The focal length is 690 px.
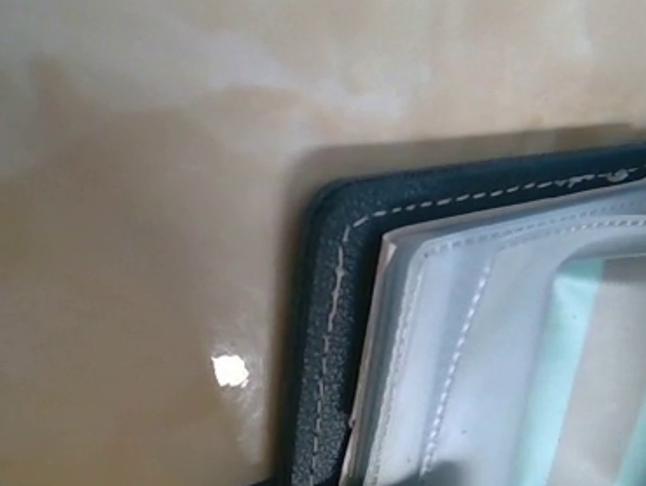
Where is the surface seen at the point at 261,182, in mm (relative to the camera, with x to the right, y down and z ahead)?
(-7, -6, 73)

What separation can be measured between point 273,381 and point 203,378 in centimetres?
1.0

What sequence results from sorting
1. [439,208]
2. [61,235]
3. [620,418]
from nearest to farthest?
[61,235], [439,208], [620,418]

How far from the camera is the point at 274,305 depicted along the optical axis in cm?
8.0

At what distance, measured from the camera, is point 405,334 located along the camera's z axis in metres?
0.081

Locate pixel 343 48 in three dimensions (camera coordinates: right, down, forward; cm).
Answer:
(0.2, -2.0, 7.4)

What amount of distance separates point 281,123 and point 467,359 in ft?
0.126

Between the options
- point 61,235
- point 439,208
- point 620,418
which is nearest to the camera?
point 61,235

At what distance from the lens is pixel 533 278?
0.090m

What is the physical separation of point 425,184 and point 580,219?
0.077 feet

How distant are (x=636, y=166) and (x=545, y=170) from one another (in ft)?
0.060

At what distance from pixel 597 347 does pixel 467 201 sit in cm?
3.3

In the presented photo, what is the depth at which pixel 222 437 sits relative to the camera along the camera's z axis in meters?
0.083

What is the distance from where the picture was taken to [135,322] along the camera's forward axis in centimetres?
7.0

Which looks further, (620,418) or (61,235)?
(620,418)

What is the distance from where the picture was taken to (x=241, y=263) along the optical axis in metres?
0.075

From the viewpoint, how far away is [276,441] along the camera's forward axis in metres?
0.089

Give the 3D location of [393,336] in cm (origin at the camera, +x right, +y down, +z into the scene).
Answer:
(0.8, 1.1, 8.1)

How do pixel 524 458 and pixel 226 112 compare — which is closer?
pixel 226 112

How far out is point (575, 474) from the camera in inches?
4.34

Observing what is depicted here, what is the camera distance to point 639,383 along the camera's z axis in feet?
0.351

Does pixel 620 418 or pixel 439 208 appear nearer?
pixel 439 208
